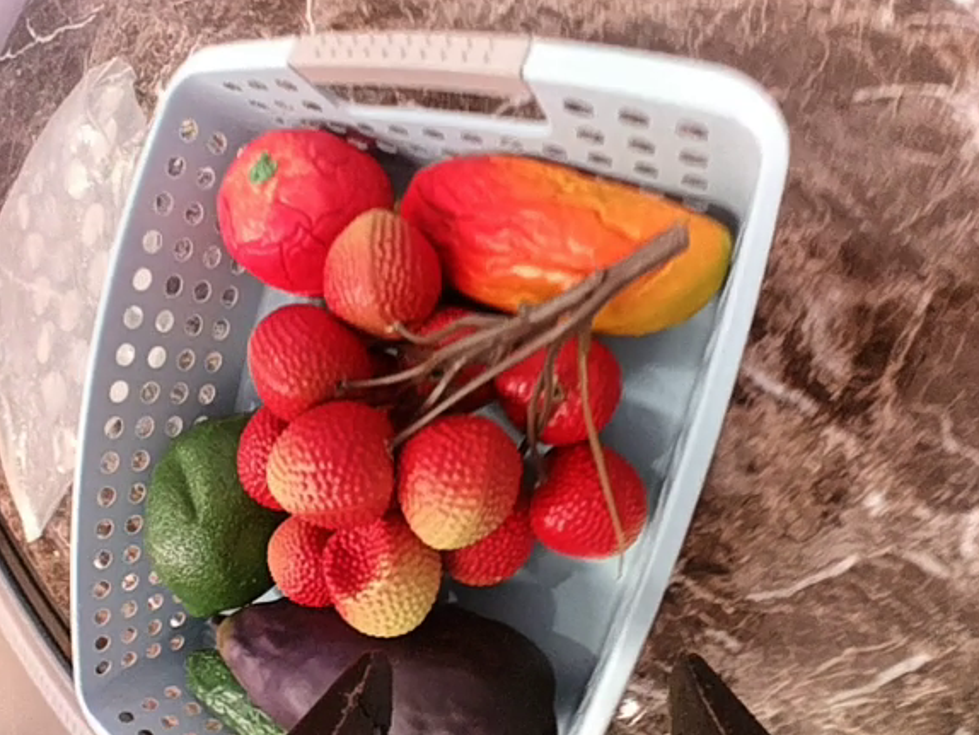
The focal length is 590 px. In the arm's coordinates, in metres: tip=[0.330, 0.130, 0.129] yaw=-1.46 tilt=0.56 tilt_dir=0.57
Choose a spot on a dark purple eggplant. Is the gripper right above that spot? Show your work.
Dark purple eggplant: at (442, 684)
Where the gripper would land: (603, 567)
Gap right in the image ≈ -0.044 m
Gap up in the image ≈ -0.034 m
Image right, in the arm's axes = (cos(yaw), sin(yaw)) = (cos(-1.46), sin(-1.46)) = (0.111, -0.994)
Image up, in the arm's axes = (-sin(yaw), cos(yaw)) = (0.994, 0.111)
Move = gap right × image right + gap up × image up = -0.044 × (0.111, -0.994) + (-0.034) × (0.994, 0.111) = (-0.039, 0.040) m
Target = tip + move = (0.330, 0.130) + (-0.039, 0.040) = (0.291, 0.170) m
Distance to move = √((-0.039)² + 0.040²) = 0.056 m
Lined up (within 0.02 m)? 0.056 ≥ 0.02, so no
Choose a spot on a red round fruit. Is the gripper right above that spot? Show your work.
Red round fruit: at (297, 196)
Where the gripper would land: (603, 567)
Gap right in the image ≈ -0.094 m
Gap up in the image ≈ 0.119 m
Image right, in the arm's axes = (cos(yaw), sin(yaw)) = (cos(-1.46), sin(-1.46)) = (0.111, -0.994)
Image up, in the arm's axes = (-sin(yaw), cos(yaw)) = (0.994, 0.111)
Move = gap right × image right + gap up × image up = -0.094 × (0.111, -0.994) + 0.119 × (0.994, 0.111) = (0.108, 0.107) m
Target = tip + move = (0.330, 0.130) + (0.108, 0.107) = (0.438, 0.237) m
Distance to move = √(0.108² + 0.107²) = 0.152 m
Lined up (within 0.02 m)? 0.152 ≥ 0.02, so no
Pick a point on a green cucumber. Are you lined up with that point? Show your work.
Green cucumber: at (231, 701)
Where the gripper would land: (603, 567)
Gap right in the image ≈ -0.156 m
Gap up in the image ≈ -0.078 m
Image right, in the arm's axes = (cos(yaw), sin(yaw)) = (cos(-1.46), sin(-1.46)) = (0.111, -0.994)
Image up, in the arm's axes = (-sin(yaw), cos(yaw)) = (0.994, 0.111)
Move = gap right × image right + gap up × image up = -0.156 × (0.111, -0.994) + (-0.078) × (0.994, 0.111) = (-0.095, 0.146) m
Target = tip + move = (0.330, 0.130) + (-0.095, 0.146) = (0.235, 0.276) m
Distance to move = √((-0.095)² + 0.146²) = 0.174 m
Lined up (within 0.02 m)? 0.174 ≥ 0.02, so no
